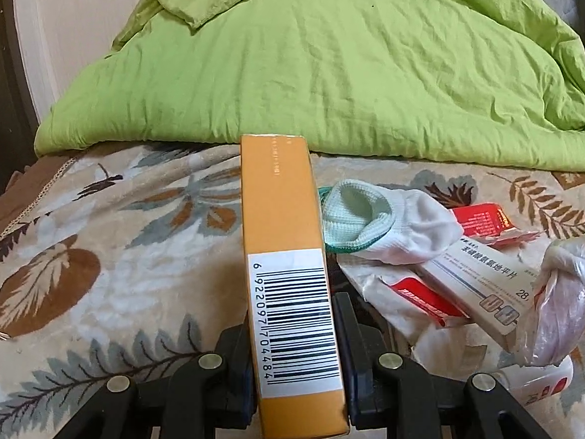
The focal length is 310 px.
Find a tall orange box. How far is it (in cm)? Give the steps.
Position in the image: (288, 249)
Endpoints: (247, 292), (328, 281)
Span in pixels = sqrt((328 - 247)**2 + (292 - 281)**2) = 82 px
Real span ~ 2.4 cm
Distance from the camera = focal length * real span / span in pixels = 310 * 2.4 / 82 = 9.1 cm
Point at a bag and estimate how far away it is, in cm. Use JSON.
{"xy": [557, 304], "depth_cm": 8.2}
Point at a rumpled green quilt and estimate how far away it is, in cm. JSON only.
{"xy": [342, 58], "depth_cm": 37.5}
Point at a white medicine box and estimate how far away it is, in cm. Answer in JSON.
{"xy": [478, 289], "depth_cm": 16.1}
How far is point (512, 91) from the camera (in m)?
0.42
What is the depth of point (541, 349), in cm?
8.1
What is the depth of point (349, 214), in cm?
19.4
